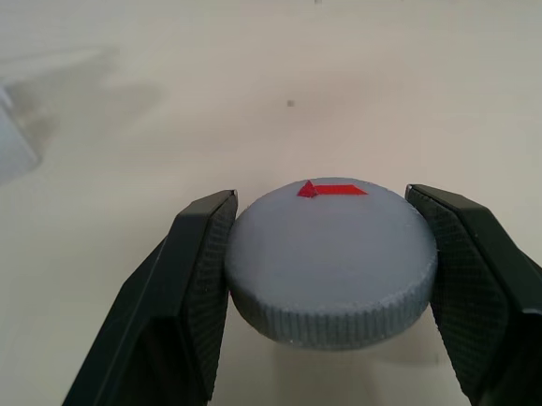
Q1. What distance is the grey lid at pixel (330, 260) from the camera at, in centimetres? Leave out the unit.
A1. 7.4

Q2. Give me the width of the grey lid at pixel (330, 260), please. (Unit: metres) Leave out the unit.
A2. 0.044

